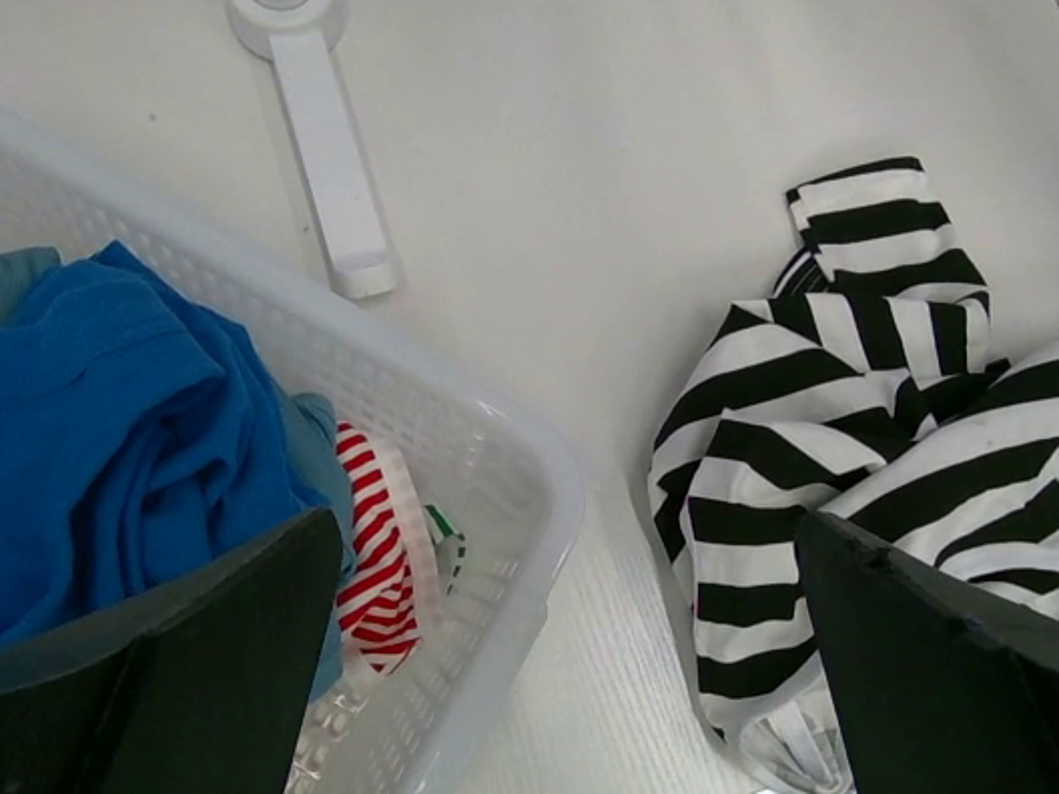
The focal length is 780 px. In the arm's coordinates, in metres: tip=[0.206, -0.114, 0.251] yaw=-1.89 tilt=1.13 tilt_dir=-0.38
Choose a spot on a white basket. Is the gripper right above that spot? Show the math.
White basket: at (17, 189)
Spot straight below the gripper: (528, 581)
Offset right in the image ≈ -0.217 m
Offset up in the image ≈ 0.157 m
Image right, in the arm's axes = (cos(yaw), sin(yaw)) = (cos(-1.89), sin(-1.89)) = (-0.314, -0.949)
Image up, in the arm's axes = (-sin(yaw), cos(yaw)) = (0.949, -0.314)
Move = offset right * image right + offset up * image up = -0.217 * (-0.314, -0.949) + 0.157 * (0.949, -0.314) = (0.217, 0.157) m
Goal = tip + move = (0.206, -0.114) + (0.217, 0.157) = (0.423, 0.043) m
Length of the move = sqrt(0.217^2 + 0.157^2) = 0.268 m
Lined up (within 0.02 m)? 0.268 >= 0.02, so no
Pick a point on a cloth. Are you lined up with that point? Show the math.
Cloth: at (847, 395)
Spot straight below the gripper: (528, 581)
Offset right in the image ≈ 0.152 m
Offset up in the image ≈ 0.094 m
Image right, in the arm's axes = (cos(yaw), sin(yaw)) = (cos(-1.89), sin(-1.89)) = (-0.314, -0.949)
Image up, in the arm's axes = (-sin(yaw), cos(yaw)) = (0.949, -0.314)
Move = offset right * image right + offset up * image up = 0.152 * (-0.314, -0.949) + 0.094 * (0.949, -0.314) = (0.041, -0.174) m
Goal = tip + move = (0.206, -0.114) + (0.041, -0.174) = (0.247, -0.288) m
Length of the move = sqrt(0.041^2 + (-0.174)^2) = 0.179 m
Lined up (within 0.02 m)? 0.179 >= 0.02, so no
